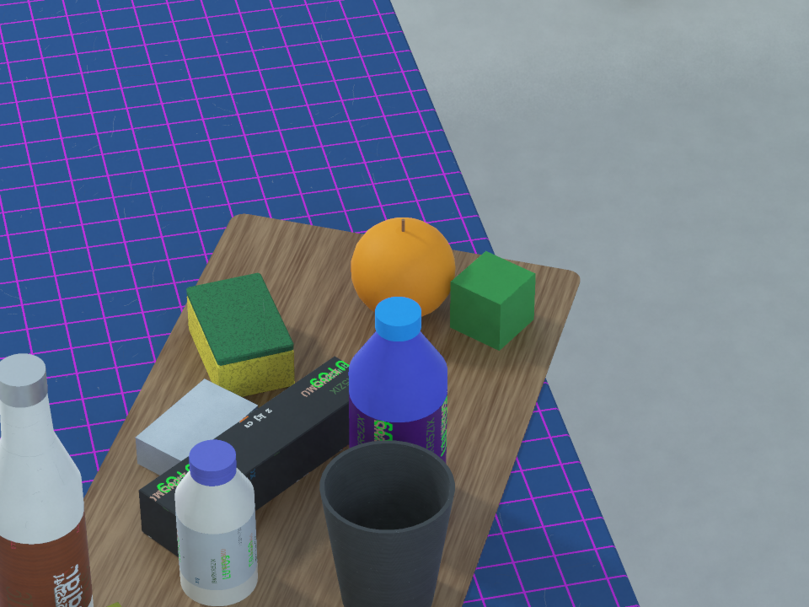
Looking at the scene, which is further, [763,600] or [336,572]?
[763,600]

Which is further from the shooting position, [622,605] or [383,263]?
[383,263]

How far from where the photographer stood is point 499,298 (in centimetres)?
207.2

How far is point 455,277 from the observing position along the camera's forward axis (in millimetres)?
2091

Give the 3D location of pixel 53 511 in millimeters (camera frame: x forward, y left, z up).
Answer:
(1766, 215, -127)

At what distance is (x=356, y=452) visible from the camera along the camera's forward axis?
186.9cm

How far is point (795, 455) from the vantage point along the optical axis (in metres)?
3.40

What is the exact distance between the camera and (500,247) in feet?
12.16

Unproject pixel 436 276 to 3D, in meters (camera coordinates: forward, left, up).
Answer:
(2.084, -0.023, 0.020)

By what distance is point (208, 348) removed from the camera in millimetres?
2051

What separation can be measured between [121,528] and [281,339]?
187mm

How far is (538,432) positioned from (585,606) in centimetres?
17.2

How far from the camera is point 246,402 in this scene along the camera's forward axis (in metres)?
2.02

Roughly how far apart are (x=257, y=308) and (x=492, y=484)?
0.727ft

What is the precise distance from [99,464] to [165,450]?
0.06 m

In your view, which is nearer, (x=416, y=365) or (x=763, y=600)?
(x=416, y=365)

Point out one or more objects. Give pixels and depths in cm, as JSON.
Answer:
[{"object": "cup", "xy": [387, 502], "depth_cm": 189.8}, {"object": "block", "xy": [190, 425], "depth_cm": 199.7}]

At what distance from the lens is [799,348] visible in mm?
3555
